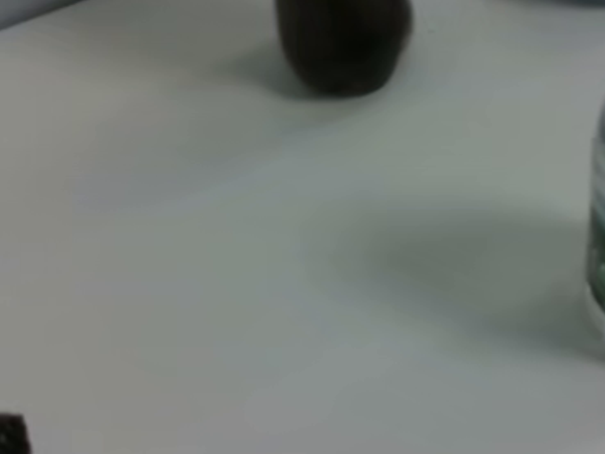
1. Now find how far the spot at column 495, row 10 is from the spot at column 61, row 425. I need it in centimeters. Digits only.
28.6
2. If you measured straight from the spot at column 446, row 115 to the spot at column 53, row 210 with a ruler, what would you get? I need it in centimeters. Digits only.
18.8
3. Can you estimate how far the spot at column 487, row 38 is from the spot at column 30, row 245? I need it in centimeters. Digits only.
23.9
